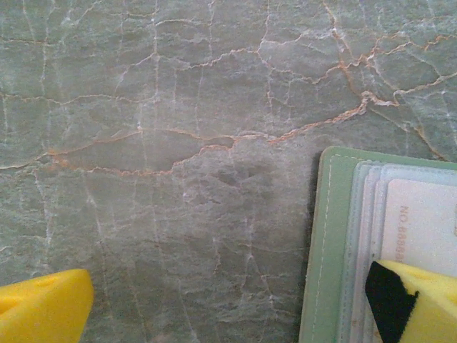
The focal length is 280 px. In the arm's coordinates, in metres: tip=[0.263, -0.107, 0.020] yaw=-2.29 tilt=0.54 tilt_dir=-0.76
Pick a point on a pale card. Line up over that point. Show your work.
Pale card: at (421, 214)
Going straight down, the gripper lands at: (228, 267)
Offset right in the picture ≈ 0.066 m
Offset up in the picture ≈ 0.019 m
Picture right, in the arm's axes = (cos(yaw), sin(yaw)) = (cos(-2.29), sin(-2.29)) = (-0.659, -0.752)
Picture up, in the arm's axes = (-sin(yaw), cos(yaw)) = (0.752, -0.659)
Move = offset right × picture right + offset up × picture up = 0.066 × (-0.659, -0.752) + 0.019 × (0.752, -0.659) = (-0.029, -0.062) m
New position = tip + move = (0.263, -0.107) + (-0.029, -0.062) = (0.234, -0.169) m
Length of the move = √((-0.029)² + (-0.062)²) = 0.068 m
Already lined up (within 0.02 m)? 0.068 ≥ 0.02, so no
